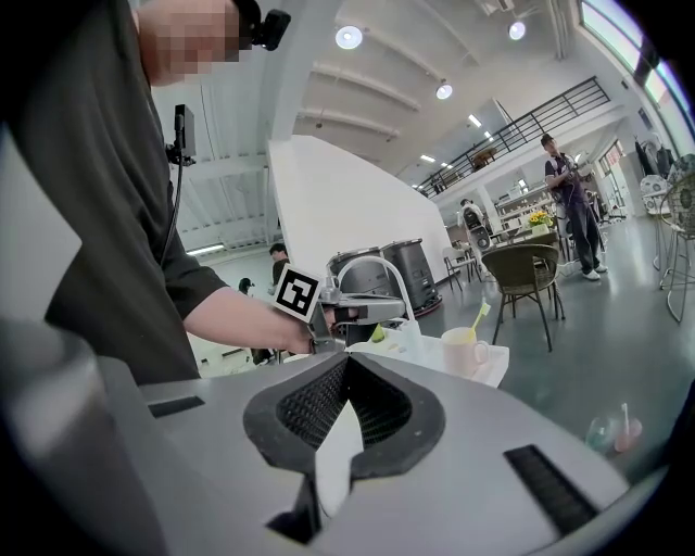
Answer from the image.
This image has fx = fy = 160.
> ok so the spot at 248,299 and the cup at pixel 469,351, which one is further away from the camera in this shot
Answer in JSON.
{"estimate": "cup at pixel 469,351"}
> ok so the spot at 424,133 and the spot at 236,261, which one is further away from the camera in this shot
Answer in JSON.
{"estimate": "spot at 424,133"}
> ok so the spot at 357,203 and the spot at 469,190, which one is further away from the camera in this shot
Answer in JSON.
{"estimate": "spot at 469,190"}
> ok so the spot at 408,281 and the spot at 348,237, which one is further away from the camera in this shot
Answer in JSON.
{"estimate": "spot at 348,237"}
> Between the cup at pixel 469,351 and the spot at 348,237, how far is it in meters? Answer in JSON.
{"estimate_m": 2.27}
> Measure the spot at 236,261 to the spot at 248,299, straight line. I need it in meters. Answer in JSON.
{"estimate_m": 4.38}
